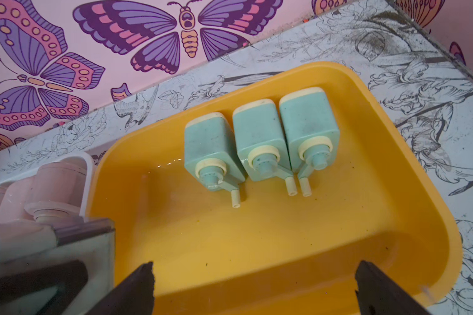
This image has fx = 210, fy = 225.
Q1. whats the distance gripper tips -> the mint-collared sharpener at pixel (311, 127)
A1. 15.4 centimeters

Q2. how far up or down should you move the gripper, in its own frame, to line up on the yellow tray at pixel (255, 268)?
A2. down 12.9 centimeters

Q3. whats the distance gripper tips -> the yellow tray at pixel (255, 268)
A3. 16.4 centimeters

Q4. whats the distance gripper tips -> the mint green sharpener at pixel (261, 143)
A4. 14.0 centimeters

